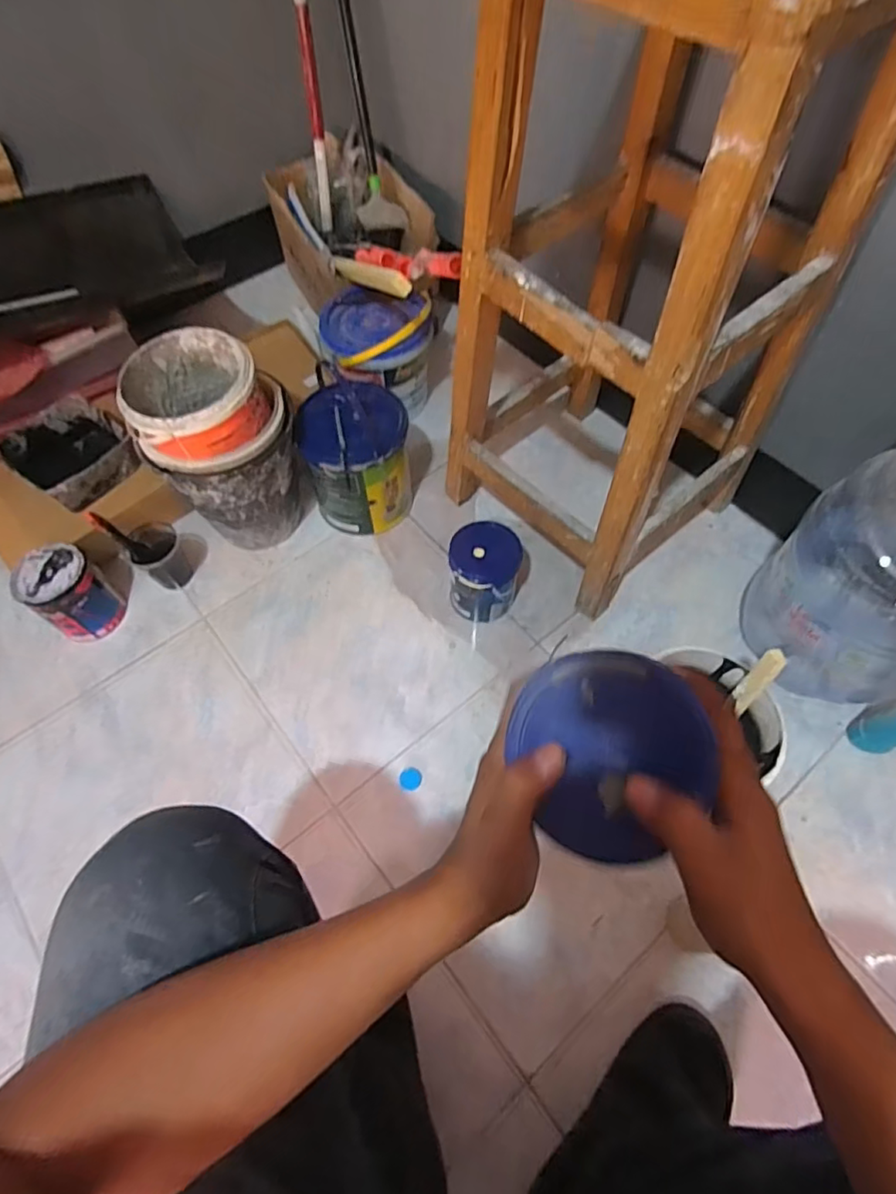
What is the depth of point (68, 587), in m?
0.878
